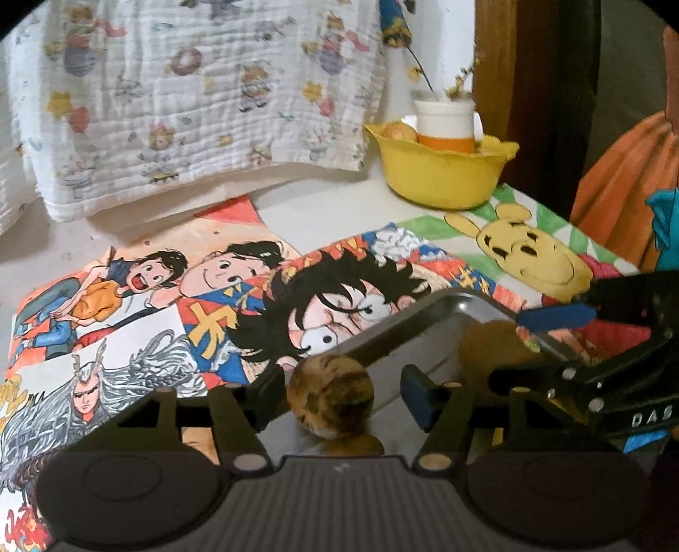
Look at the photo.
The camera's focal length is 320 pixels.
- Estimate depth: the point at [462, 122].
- That's 13.4 in.
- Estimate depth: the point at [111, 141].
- That's 8.9 in.
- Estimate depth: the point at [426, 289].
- That's 11.4 in.
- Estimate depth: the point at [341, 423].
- That's 6.0 in.
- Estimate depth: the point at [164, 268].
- That's 12.6 in.
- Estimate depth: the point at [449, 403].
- That's 3.5 in.
